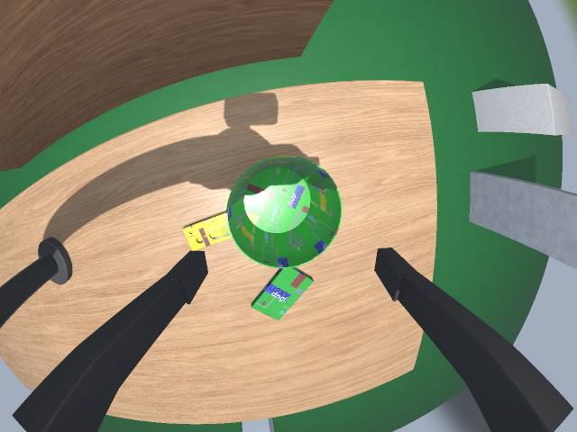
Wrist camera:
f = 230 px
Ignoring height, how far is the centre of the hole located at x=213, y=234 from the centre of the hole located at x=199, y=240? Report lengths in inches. 0.8 inches
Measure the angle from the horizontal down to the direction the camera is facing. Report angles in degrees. 72°
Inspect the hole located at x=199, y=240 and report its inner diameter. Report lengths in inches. 0.4 inches
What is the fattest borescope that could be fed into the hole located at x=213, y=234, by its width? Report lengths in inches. 0.5 inches
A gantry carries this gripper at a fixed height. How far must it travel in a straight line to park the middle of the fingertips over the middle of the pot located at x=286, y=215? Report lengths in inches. 0.6 inches
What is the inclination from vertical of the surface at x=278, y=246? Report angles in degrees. 13°
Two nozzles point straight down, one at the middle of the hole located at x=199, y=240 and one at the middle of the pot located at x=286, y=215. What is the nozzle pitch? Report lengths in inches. 4.7 inches
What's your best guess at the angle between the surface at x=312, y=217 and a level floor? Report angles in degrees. 74°
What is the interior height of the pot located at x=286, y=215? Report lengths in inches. 2.9 inches
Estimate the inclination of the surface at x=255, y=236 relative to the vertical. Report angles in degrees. 14°
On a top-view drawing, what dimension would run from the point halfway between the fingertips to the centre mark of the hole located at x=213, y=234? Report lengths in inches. 3.4 inches
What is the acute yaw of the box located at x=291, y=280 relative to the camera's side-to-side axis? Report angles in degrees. 53°
